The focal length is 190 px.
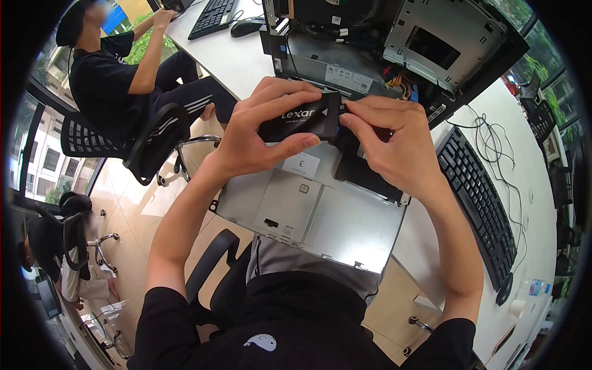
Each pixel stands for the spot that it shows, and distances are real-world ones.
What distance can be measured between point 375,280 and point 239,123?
20.76 inches

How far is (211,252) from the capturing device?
0.438 meters

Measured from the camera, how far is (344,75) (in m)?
0.265

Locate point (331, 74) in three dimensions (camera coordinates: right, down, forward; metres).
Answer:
(0.053, -0.182, 0.273)

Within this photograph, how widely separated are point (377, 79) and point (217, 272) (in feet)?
2.402

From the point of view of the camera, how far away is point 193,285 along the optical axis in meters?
0.408

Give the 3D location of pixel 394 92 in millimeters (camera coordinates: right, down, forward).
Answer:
(153, -147, 251)

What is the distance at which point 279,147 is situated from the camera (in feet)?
0.636

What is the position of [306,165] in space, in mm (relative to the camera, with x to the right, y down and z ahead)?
(10, -28, 290)

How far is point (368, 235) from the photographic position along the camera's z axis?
0.897 feet

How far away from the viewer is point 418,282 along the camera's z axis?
0.847ft

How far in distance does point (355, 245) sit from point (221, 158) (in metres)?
0.227

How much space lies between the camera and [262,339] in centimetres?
20.0

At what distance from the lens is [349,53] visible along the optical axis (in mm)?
257

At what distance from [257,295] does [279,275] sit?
8.2 cm

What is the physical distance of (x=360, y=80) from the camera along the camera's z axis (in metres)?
0.263
